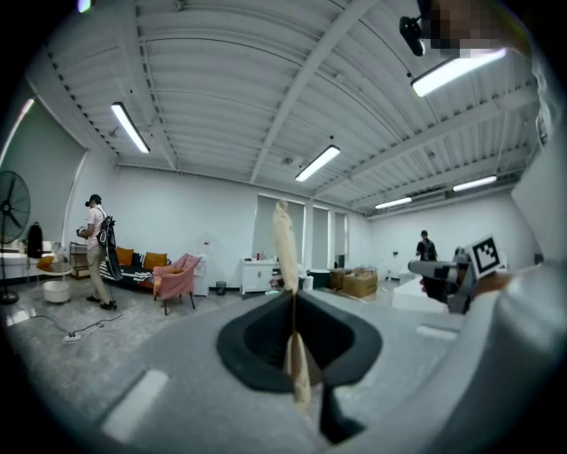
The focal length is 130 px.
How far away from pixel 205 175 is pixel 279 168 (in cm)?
176.9

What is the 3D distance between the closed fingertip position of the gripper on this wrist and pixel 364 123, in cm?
231.4

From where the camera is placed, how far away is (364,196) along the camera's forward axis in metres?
4.11

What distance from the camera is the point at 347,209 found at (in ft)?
16.23

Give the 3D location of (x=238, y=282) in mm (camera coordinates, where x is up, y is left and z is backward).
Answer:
(-1364, 1208, -2952)

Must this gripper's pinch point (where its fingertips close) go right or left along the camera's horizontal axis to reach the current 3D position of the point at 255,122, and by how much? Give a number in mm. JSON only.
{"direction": "left", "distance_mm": 509}

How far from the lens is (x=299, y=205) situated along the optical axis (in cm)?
417.9

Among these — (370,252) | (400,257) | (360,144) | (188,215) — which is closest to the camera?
(360,144)

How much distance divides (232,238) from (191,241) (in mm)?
950

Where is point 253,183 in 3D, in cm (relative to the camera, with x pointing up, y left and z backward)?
(107.8, 90.1, -325.9)

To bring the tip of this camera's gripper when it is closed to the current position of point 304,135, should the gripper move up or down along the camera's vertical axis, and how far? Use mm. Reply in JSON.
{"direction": "up", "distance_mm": 1493}

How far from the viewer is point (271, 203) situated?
3730 millimetres

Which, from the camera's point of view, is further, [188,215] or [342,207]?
[342,207]

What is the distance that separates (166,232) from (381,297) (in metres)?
5.24

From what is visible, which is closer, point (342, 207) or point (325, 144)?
point (325, 144)

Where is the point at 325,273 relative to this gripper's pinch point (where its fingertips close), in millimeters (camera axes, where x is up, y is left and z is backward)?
(-1256, -976, -3354)

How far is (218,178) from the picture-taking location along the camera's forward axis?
308.6 centimetres

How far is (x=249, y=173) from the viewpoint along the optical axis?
3.16 meters

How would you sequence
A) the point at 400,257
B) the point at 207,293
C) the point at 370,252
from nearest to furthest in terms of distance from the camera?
the point at 207,293
the point at 400,257
the point at 370,252

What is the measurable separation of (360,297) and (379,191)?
3.09 meters

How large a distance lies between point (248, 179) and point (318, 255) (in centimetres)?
306.8

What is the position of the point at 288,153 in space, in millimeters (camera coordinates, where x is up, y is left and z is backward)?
(1219, 17, -2120)

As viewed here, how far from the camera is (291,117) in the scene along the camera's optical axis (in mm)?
1569

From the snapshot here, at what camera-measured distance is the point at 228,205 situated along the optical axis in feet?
10.26

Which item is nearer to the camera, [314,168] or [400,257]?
[314,168]

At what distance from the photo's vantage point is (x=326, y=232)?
4473 mm

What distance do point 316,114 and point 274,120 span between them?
580 mm
